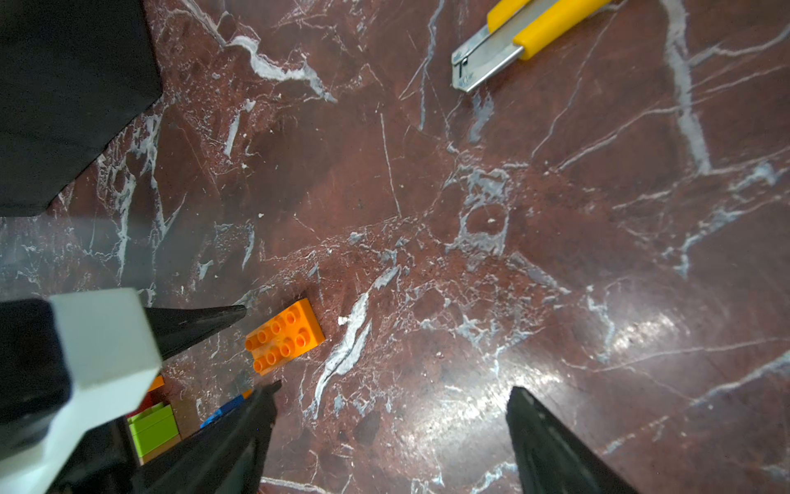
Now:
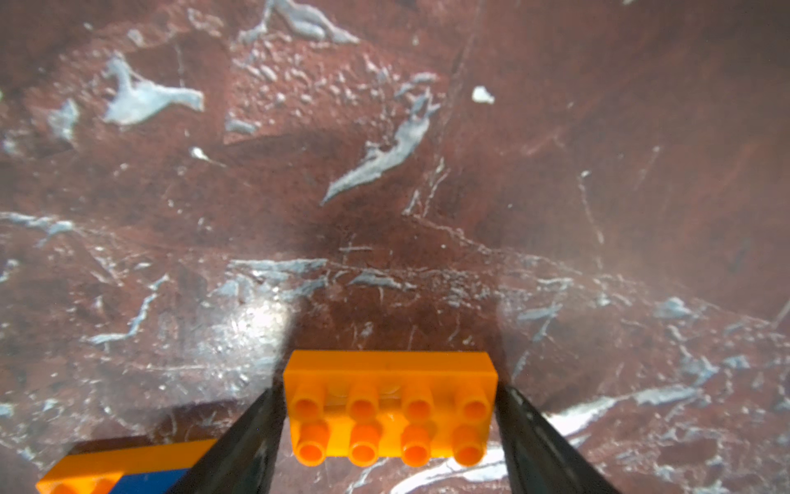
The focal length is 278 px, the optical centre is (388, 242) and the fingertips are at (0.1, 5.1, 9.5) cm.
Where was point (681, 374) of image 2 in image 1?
[384, 263]
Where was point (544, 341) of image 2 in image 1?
[322, 280]
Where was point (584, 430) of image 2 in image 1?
[368, 317]
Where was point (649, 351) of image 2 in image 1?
[362, 260]
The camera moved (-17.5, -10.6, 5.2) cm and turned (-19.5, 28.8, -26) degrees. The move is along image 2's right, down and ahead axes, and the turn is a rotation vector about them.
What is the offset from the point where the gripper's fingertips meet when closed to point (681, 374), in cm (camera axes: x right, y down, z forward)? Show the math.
In image 1: (384, 263)
Lens distortion: small
Corrected for the turn = (384, 263) rotated by (19.5, -28.8, 26) degrees = (244, 122)
Disparity in x = 244 - 681 = -437 px
Pixels from centre = 244 - 388 = -144 px
Depth = (focal length · move right - pixels from centre · move ahead) / disparity = (278 · (-17.5) - (-144) · 5.2) / (-437) = (-4865 - (-748.8)) / (-437) = -4116.2 / (-437) = 9.4 cm
Right of the camera ≈ 10.0 cm
Down from the camera ≈ 4.2 cm
Offset = (right, down, depth) - fingertips = (10.0, 4.2, 9.4) - (0.1, 5.1, 9.5) = (9.9, -0.9, -0.1) cm
Between the fingers? no
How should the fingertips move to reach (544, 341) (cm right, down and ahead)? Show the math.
In image 1: (322, 280)
Lens distortion: small
Corrected for the turn = (322, 280) rotated by (19.5, -28.8, 26) degrees = (145, 96)
Disparity in x = 145 - 544 = -399 px
Pixels from centre = 145 - 388 = -243 px
Depth = (focal length · move right - pixels from centre · move ahead) / disparity = (278 · (-17.5) - (-243) · 5.2) / (-399) = (-4865 - (-1263.6)) / (-399) = -3601.4 / (-399) = 9.0 cm
Right of the camera ≈ 5.1 cm
Down from the camera ≈ 3.0 cm
Offset = (right, down, depth) - fingertips = (5.1, 3.0, 9.0) - (0.1, 5.1, 9.5) = (5.0, -2.1, -0.5) cm
Between the fingers? no
